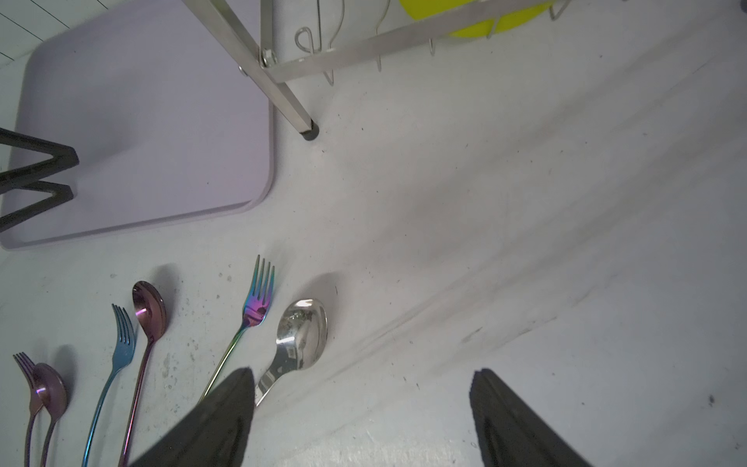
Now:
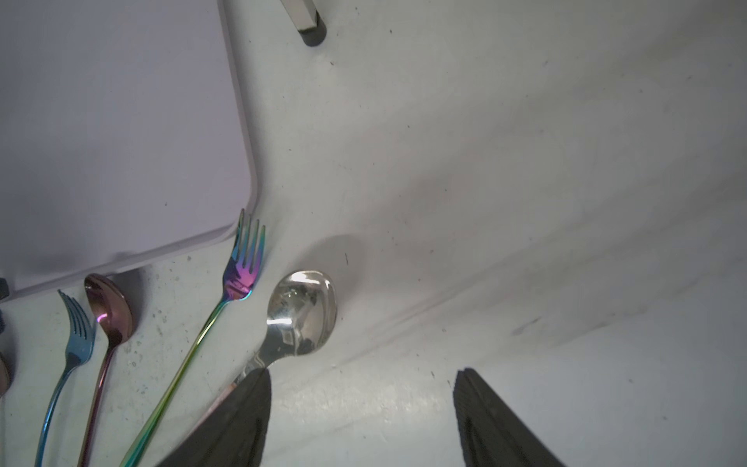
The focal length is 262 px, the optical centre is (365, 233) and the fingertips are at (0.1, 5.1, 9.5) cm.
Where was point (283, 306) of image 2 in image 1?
[289, 328]
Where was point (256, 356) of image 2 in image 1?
[267, 372]
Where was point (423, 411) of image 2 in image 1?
[400, 411]
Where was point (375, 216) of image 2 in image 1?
[356, 257]
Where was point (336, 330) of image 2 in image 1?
[329, 347]
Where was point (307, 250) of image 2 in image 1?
[306, 284]
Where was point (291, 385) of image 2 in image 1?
[295, 396]
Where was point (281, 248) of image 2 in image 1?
[287, 284]
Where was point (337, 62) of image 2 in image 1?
[326, 150]
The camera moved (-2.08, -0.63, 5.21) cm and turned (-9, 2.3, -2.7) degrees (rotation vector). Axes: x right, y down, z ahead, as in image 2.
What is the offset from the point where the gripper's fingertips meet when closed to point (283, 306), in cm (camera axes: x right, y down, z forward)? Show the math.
In image 1: (289, 328)
Lens distortion: small, but non-square pixels can throw off triangulation
Estimated depth ≈ 14.9 cm
Right of the camera ≈ -4.7 cm
Down from the camera ≈ 3.9 cm
From the fingertips = (right, down, depth) − fingertips = (-4.7, 3.9, 14.9) − (0.1, 5.1, 9.5) = (-4.8, -1.2, 5.4) cm
Between the fingers? no
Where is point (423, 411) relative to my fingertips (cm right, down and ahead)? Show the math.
In image 1: (400, 411)
Lens distortion: small
With the camera's turn undone = (400, 411) rotated by (9, -2.3, 2.7) degrees = (380, 357)
Disparity in y = 357 − 411 = -54 px
Pixels from centre = 357 − 233 = 124 px
Depth = (focal length × move down − pixels from centre × move ahead) / disparity = (262 × (-0.63) − 124 × 5.21) / (-54) = (-165.06 − 646.04) / (-54) = -811.1 / (-54) = 15.0 cm
Right of the camera ≈ 3.3 cm
Down from the camera ≈ 9.5 cm
From the fingertips = (right, down, depth) − fingertips = (3.3, 9.5, 15.0) − (0.1, 5.1, 9.5) = (3.2, 4.4, 5.5) cm
Between the fingers? no
